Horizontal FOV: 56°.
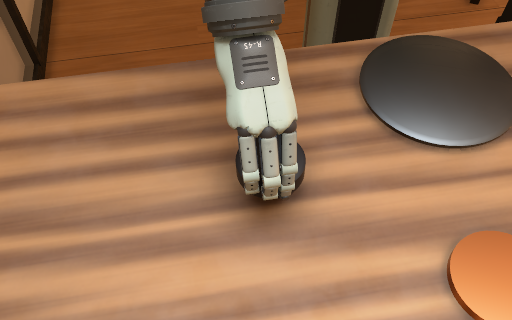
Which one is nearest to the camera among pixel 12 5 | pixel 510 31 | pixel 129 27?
pixel 510 31

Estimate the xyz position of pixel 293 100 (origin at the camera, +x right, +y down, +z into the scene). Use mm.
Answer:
(30, -47, 381)

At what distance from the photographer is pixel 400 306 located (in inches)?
15.92

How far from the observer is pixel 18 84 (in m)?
0.562

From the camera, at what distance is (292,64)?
583 mm

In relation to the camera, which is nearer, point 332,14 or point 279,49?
point 279,49

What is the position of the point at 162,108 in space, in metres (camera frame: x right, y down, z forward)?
(-0.104, -0.058, 0.540)

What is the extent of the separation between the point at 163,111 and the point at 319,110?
0.173 metres

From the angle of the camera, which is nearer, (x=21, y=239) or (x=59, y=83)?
(x=21, y=239)

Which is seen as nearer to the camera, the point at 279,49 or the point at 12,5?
the point at 279,49

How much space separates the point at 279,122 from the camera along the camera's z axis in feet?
1.224

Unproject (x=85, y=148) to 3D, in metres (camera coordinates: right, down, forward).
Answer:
(-0.178, -0.012, 0.505)

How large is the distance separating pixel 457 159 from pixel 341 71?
0.552ft

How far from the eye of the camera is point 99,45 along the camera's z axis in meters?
1.789

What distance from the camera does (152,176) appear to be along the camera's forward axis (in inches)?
19.05

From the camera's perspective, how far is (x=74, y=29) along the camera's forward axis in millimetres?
1845

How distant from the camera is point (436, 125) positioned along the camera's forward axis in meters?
0.511

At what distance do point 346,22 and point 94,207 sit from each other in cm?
84.7

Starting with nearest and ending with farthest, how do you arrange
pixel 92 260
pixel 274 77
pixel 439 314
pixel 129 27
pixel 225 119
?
pixel 274 77
pixel 439 314
pixel 92 260
pixel 225 119
pixel 129 27

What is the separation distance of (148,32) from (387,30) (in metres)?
0.995

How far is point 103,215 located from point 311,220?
0.196 m

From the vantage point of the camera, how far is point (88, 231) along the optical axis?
0.447 meters

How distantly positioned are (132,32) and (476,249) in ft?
5.432
